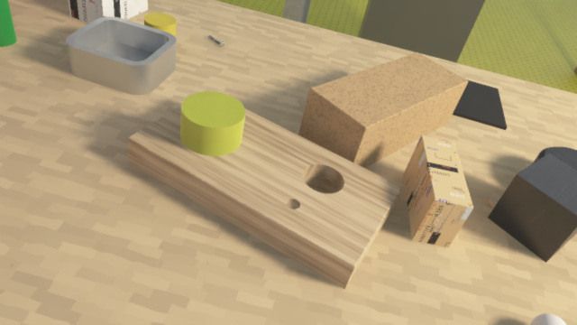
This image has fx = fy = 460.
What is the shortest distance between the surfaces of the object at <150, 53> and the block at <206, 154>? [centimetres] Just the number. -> 6.5
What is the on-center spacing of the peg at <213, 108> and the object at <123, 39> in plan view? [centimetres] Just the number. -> 18.1
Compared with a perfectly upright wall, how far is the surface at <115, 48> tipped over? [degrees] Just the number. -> 90
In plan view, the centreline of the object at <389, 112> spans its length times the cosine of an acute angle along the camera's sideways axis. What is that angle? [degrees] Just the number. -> 42
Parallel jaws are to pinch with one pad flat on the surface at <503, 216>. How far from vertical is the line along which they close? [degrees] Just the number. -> 90
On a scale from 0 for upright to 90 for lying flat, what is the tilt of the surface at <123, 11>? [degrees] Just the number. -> 0
